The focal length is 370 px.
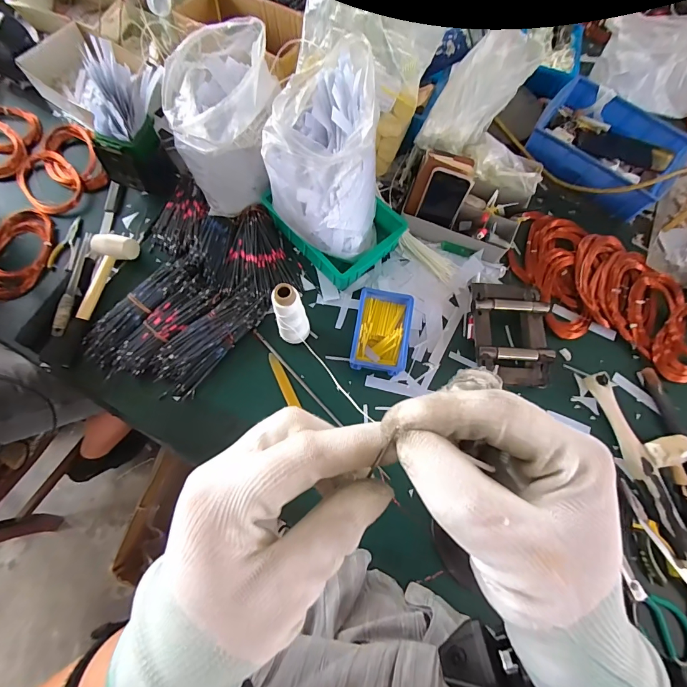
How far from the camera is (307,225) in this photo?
1.977 ft

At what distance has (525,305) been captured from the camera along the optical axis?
0.696 metres

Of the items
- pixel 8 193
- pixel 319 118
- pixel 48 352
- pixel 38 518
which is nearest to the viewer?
pixel 319 118

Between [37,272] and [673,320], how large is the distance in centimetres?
125.8

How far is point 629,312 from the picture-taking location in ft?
2.437

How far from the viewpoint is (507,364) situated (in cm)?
71.3

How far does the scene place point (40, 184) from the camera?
31.12 inches

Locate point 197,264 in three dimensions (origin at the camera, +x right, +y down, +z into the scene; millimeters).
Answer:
(-280, -153, 715)

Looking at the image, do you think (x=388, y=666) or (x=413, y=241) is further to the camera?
(x=413, y=241)

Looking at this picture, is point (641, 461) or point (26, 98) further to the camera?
point (26, 98)

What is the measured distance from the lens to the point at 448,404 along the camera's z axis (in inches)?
5.70

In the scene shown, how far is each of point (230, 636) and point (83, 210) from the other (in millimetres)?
904

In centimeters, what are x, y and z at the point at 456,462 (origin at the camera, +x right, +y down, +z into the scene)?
(4.1, 4.4, 13.6)

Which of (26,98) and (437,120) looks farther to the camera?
(26,98)

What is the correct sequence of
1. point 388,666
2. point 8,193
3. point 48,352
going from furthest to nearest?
point 8,193
point 48,352
point 388,666

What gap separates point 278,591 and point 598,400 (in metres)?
0.736

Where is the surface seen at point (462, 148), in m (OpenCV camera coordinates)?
(0.225, -0.370, 0.704)

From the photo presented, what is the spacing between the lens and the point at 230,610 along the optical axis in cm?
14.1

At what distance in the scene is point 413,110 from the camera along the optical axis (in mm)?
701

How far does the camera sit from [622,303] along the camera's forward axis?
744 millimetres

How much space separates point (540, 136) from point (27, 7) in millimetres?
1288

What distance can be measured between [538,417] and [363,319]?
54.7 centimetres

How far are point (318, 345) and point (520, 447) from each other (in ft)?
1.904
